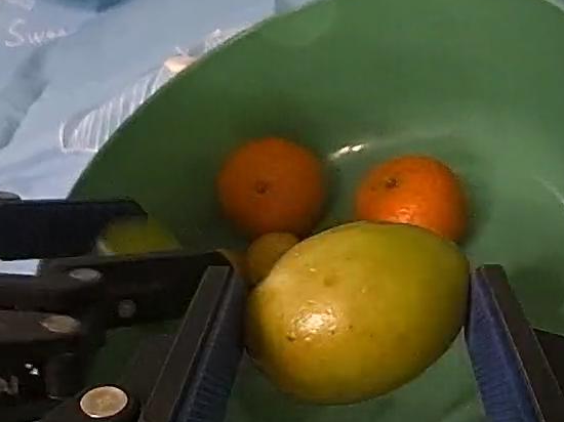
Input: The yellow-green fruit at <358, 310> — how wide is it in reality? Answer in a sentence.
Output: To fit around the yellow-green fruit at <358, 310>, the fingers should spread 39 millimetres.
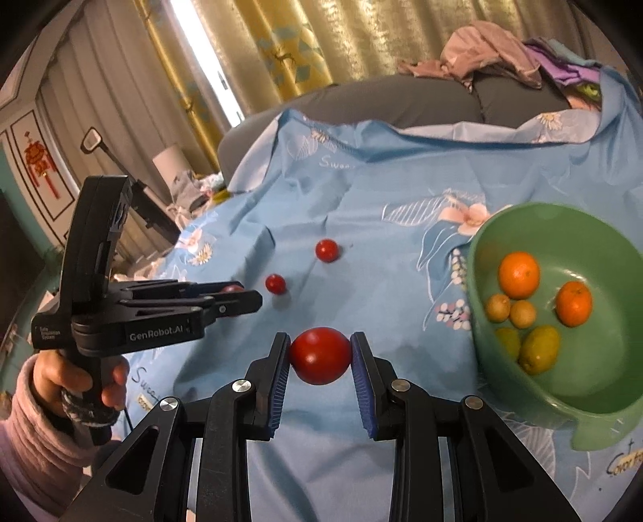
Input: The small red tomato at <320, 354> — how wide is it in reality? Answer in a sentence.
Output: To fit around the small red tomato at <320, 354>, the fingers should spread 28 millimetres.
